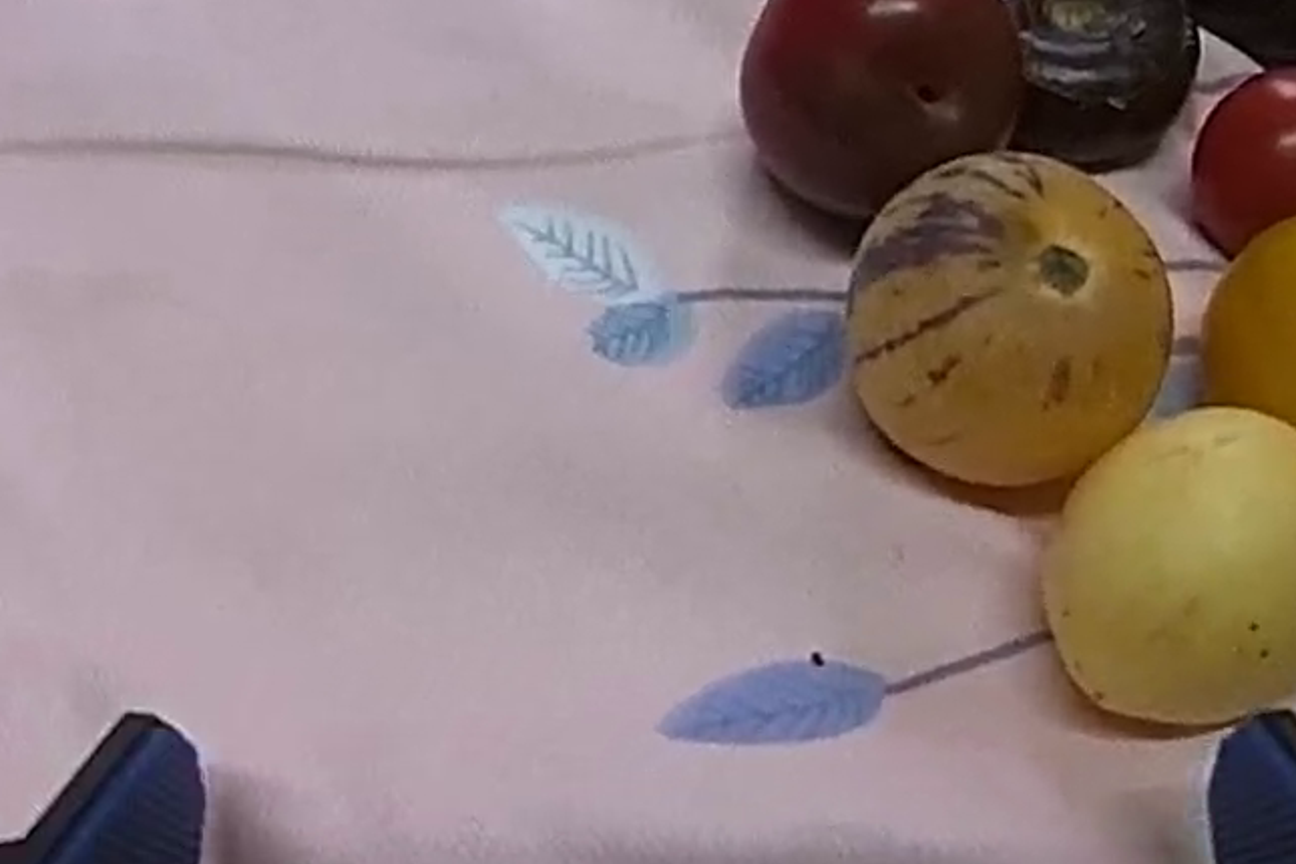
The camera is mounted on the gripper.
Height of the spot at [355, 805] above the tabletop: 0.000 meters.
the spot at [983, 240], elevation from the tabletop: 0.024 meters.
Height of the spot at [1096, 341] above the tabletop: 0.019 meters.
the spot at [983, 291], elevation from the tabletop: 0.022 meters.
